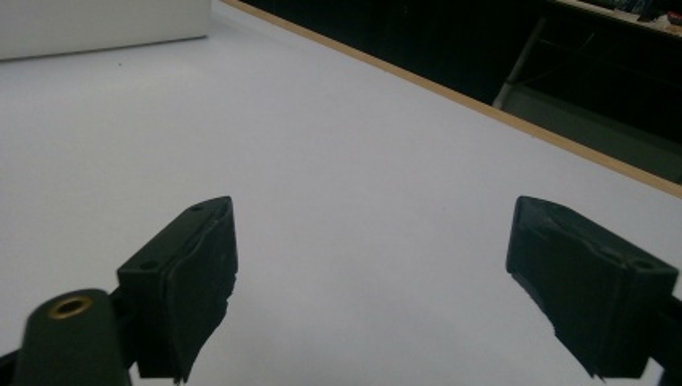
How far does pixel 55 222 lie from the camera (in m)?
0.182

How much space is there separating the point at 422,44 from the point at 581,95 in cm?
79.6

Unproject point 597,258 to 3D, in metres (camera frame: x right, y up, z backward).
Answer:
(0.050, -0.013, -0.068)

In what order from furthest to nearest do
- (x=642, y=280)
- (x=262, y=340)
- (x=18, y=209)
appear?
(x=18, y=209) → (x=262, y=340) → (x=642, y=280)

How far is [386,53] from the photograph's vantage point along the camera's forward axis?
1.556m

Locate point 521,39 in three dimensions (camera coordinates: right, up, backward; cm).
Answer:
(76.1, 64.3, -145.5)

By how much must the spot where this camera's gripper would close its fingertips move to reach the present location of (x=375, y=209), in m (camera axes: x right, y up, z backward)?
(0.016, -0.005, -0.131)

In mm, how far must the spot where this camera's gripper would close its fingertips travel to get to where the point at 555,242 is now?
53

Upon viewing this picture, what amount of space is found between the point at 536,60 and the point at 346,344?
1727 millimetres

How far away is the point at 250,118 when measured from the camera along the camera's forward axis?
30.4 centimetres

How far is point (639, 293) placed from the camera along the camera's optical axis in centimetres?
6.2

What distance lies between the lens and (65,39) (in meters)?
0.310

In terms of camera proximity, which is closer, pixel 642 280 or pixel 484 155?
pixel 642 280

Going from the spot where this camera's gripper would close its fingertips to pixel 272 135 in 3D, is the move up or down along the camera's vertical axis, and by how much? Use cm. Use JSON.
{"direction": "up", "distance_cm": 5.4}

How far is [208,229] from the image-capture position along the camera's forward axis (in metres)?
0.079

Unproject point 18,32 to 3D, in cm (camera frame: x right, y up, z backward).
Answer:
(-26.2, 13.0, -28.4)

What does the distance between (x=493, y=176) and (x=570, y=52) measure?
65.34 inches

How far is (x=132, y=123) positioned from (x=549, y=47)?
1730mm

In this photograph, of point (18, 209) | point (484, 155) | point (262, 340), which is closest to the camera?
point (262, 340)

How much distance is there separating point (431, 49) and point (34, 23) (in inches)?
66.12

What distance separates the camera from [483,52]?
1.608 m

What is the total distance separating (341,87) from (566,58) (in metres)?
1.651

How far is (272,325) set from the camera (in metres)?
0.163

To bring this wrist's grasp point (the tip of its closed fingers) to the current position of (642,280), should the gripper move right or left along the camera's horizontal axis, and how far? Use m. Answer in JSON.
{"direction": "right", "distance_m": 0.045}

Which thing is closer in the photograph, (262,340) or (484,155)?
(262,340)

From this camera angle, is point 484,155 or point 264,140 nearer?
point 264,140

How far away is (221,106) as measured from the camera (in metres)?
0.308
